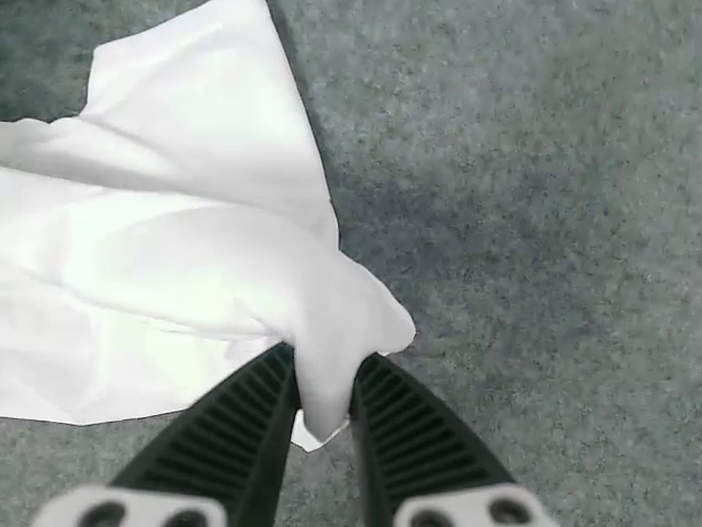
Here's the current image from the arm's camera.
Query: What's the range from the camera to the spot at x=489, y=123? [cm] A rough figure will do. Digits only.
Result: 28
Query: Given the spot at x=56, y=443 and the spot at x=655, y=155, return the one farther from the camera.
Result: spot at x=655, y=155
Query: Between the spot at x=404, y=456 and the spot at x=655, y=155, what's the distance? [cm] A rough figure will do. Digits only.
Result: 28
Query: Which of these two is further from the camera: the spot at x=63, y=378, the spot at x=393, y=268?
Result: spot at x=393, y=268
